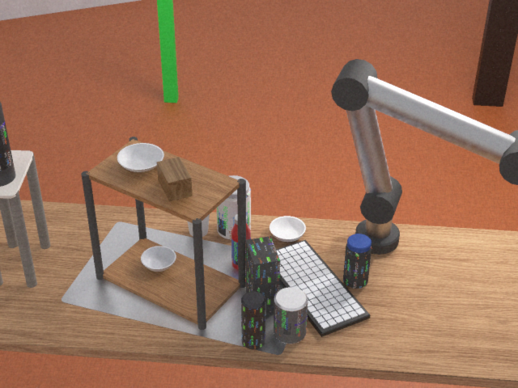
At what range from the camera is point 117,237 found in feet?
7.362

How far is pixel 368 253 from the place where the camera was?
80.08 inches

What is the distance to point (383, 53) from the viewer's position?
4.777m

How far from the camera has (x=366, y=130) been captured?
2.020 meters

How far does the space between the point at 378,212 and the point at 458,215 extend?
5.328 ft

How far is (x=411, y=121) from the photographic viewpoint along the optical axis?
1930mm

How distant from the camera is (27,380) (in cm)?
293.8

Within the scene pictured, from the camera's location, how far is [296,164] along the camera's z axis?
3.942 meters

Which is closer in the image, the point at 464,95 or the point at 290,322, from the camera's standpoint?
the point at 290,322

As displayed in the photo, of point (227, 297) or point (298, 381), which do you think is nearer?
point (227, 297)

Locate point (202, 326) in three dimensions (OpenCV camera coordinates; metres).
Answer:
(-0.127, 0.301, 1.981)

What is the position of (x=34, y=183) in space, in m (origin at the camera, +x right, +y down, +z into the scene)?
(-0.535, -0.024, 2.084)

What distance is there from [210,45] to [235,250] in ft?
9.510

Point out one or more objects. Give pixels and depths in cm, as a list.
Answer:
- bowl (140, 157): 198.0 cm
- keyboard (320, 288): 207.1 cm

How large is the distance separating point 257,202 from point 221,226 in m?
1.501

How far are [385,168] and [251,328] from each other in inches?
20.22

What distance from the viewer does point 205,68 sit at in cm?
463.9

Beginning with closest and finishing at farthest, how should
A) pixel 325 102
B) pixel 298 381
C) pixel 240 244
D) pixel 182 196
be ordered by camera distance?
pixel 182 196
pixel 240 244
pixel 298 381
pixel 325 102
